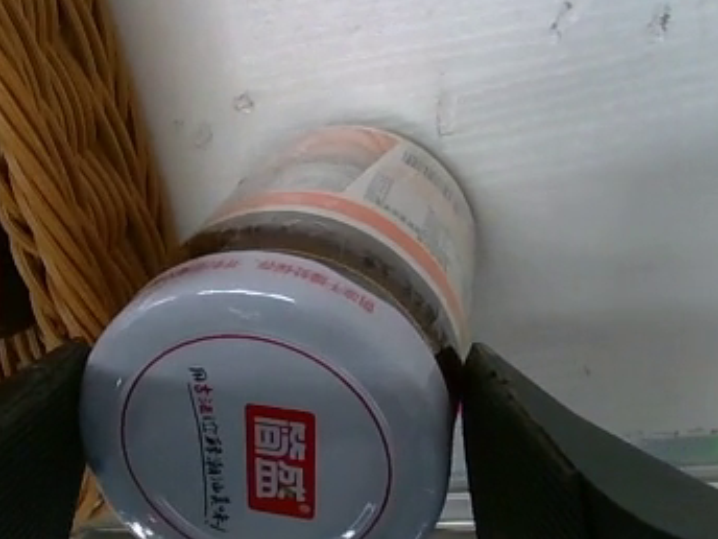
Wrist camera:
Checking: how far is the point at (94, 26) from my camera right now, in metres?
0.199 m.
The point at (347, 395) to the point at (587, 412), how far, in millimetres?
121 mm.
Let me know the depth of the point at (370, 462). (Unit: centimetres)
12.1 cm.
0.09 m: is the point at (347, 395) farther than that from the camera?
Yes.
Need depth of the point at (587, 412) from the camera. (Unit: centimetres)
22.0 cm.
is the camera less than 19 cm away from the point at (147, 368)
Yes.
